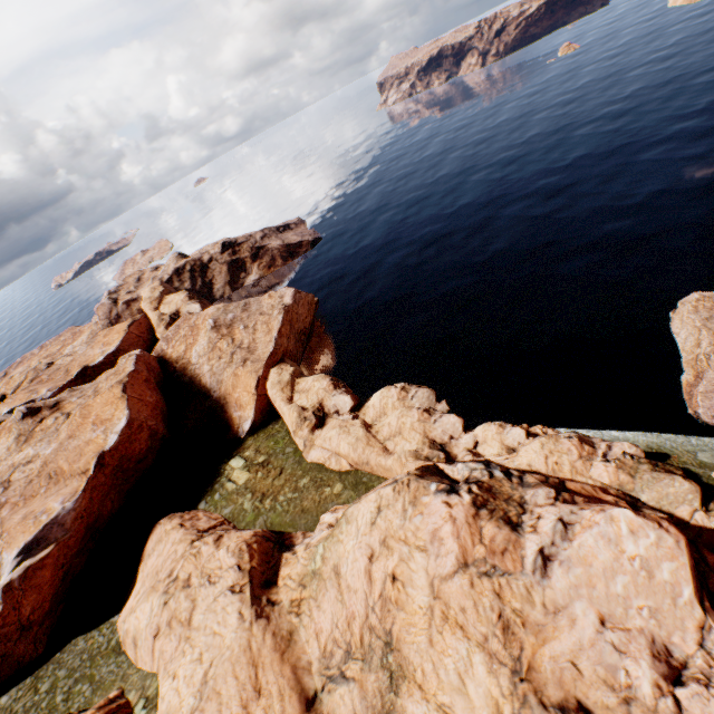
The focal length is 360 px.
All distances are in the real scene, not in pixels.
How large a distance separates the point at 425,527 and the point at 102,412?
125 ft

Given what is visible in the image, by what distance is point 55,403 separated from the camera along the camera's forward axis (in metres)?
49.6

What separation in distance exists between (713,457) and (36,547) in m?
49.6

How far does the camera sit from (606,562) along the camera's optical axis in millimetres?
16453

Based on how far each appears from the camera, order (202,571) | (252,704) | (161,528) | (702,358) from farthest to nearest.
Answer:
(161,528), (702,358), (202,571), (252,704)

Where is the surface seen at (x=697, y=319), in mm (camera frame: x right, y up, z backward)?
(28163, 3088, -29500)

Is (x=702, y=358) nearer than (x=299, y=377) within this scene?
Yes

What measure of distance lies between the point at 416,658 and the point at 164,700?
46.0ft

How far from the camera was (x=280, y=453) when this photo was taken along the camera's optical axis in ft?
123

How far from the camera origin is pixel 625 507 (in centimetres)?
2006

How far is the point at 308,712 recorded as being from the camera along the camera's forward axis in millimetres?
17406

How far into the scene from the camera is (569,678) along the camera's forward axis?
587 inches

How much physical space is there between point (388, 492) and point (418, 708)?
943 cm

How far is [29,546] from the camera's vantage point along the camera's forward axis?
27.8m

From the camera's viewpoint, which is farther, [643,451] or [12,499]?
[12,499]

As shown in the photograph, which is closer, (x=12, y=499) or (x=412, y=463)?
(x=412, y=463)

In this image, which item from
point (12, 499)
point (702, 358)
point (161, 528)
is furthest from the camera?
point (12, 499)

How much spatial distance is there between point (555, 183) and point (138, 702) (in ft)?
250

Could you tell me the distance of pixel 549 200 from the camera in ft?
182

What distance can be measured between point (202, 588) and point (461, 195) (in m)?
72.4

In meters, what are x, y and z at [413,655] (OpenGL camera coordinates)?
(2.69, -14.22, -17.02)

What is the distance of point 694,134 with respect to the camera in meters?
52.2

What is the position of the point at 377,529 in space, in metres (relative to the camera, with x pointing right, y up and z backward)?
(1.16, -9.68, -20.05)
